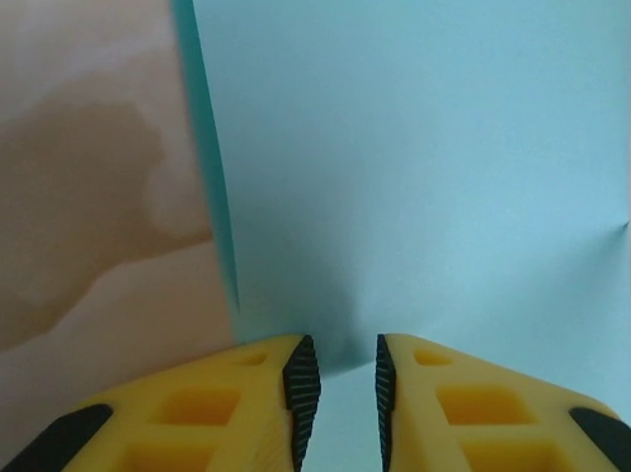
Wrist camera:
Left/right offset of the paper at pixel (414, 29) with respect to the end effector? 1.3 centimeters to the right
1 centimeter forward along the gripper axis — would that still leave it short of the paper? yes
